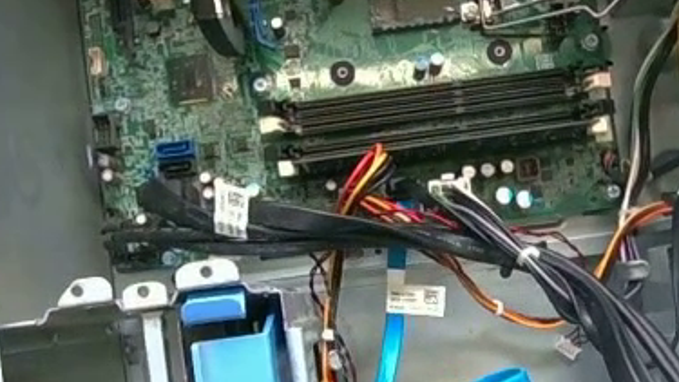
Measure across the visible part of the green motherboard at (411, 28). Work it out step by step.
Actual size ~ 24.7 cm
Edges: (84, 32), (600, 26)
Size in pixels = sqrt((600 - 84)**2 + (32 - 26)**2) = 516 px
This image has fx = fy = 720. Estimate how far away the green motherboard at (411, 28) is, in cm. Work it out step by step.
Distance = focal length * actual size / size in pixels = 720 * 24.7 / 516 = 34.5 cm
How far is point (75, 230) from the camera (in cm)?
30.4
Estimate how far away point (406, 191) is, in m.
0.299
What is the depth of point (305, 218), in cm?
26.6
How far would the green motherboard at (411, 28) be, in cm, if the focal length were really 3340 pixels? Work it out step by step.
Distance = focal length * actual size / size in pixels = 3340 * 24.7 / 516 = 159.9 cm
